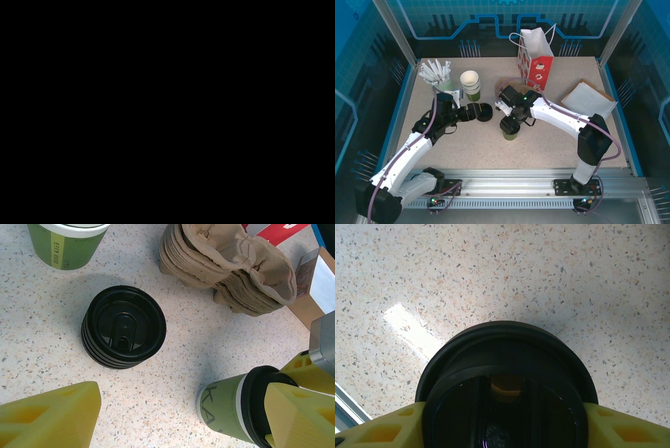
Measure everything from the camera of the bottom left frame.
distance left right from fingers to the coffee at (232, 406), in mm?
54 right
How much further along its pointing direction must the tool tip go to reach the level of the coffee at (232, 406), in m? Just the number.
0.095
